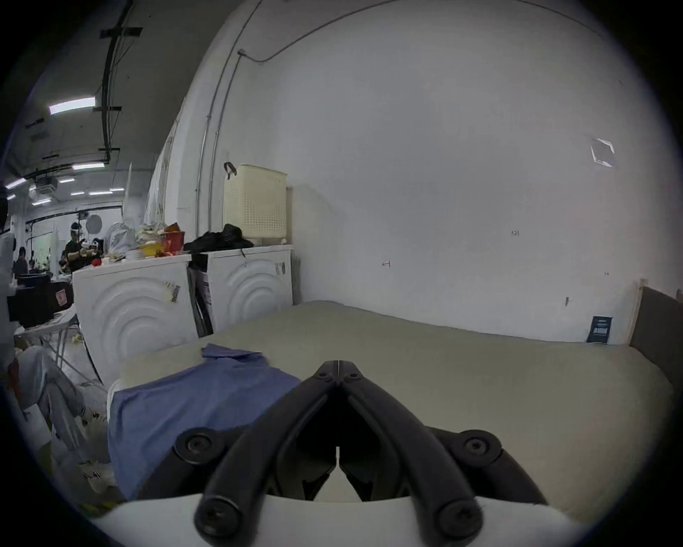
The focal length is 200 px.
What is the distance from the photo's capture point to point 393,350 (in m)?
0.674

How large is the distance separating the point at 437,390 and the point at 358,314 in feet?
2.104

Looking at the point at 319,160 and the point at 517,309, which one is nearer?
the point at 517,309

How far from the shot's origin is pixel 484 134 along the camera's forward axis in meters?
0.648

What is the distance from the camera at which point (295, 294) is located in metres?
1.464

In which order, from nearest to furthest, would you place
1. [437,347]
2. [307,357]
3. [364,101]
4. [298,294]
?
[307,357]
[437,347]
[364,101]
[298,294]

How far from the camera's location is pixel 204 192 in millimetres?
1413

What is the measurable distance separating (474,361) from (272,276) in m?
1.081

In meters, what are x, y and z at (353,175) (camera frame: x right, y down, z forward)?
(0.068, -0.570, 1.076)

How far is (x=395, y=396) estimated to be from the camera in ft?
1.438

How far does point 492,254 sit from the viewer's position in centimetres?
75.0

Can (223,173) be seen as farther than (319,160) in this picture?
Yes

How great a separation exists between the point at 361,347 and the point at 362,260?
550mm

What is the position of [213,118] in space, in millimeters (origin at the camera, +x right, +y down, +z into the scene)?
(-1212, -1471, 1275)

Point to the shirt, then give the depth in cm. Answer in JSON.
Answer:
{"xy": [199, 396], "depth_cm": 36.3}

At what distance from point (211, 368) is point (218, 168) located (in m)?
1.759

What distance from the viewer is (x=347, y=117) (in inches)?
40.18

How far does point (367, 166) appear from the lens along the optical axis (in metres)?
1.020
